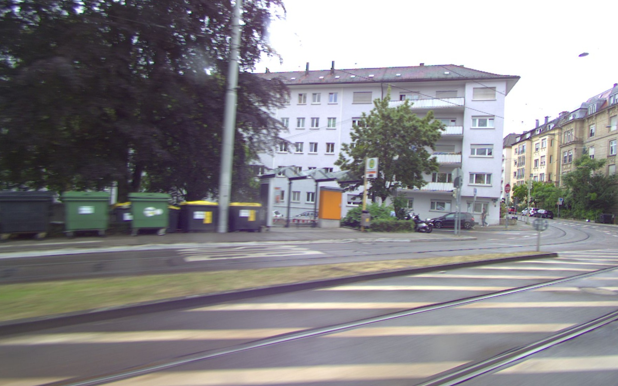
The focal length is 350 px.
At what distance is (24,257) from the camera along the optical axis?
904 cm

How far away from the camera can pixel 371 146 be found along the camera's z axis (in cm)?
2516

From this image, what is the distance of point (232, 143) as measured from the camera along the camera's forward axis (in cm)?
1721

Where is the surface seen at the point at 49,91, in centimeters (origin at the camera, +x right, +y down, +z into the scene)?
(-823, -312, 1134)

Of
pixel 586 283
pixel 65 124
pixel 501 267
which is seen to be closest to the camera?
pixel 586 283

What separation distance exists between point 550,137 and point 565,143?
9022mm

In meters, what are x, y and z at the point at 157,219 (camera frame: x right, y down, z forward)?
(-5.17, 0.87, 12.12)

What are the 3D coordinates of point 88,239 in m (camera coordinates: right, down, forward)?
(-6.71, 1.37, 10.81)

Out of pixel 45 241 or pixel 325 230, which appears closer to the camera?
pixel 45 241

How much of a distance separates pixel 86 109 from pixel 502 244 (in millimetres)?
16334

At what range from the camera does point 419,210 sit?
38.2m

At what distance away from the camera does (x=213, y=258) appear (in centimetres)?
912

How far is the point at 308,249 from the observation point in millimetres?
10925

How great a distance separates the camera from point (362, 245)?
12.5 m

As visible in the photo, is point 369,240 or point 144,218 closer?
point 144,218

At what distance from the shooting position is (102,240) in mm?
10698

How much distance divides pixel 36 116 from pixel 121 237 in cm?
451

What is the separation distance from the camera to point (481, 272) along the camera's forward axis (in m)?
7.53

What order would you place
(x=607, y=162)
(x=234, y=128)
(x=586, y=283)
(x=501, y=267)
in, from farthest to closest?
(x=607, y=162), (x=234, y=128), (x=501, y=267), (x=586, y=283)

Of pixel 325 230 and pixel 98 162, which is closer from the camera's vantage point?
pixel 98 162

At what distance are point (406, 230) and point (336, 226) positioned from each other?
371 centimetres

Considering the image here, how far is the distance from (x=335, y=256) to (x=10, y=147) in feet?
35.1

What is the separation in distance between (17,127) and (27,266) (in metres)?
5.97
